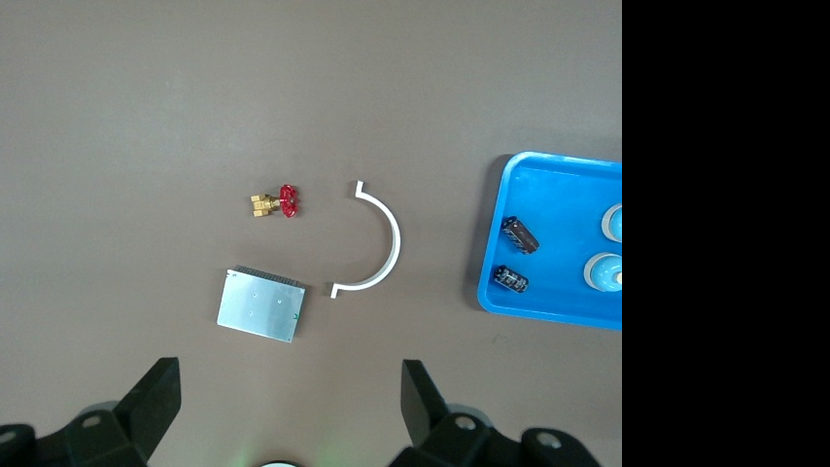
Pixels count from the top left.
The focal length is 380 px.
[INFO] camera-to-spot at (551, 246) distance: 62.3 centimetres.
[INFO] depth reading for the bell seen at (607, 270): 59.2 centimetres.
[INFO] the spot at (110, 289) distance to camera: 66.3 centimetres.
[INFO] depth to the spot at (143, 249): 64.9 centimetres.
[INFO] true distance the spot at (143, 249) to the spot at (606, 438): 89.6 centimetres.
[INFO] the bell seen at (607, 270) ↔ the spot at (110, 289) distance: 83.1 centimetres.
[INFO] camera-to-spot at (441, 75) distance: 58.5 centimetres.
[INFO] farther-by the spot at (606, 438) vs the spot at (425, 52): 10.2 centimetres.
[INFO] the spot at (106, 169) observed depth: 62.7 centimetres.
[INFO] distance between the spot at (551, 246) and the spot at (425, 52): 37.8 centimetres.
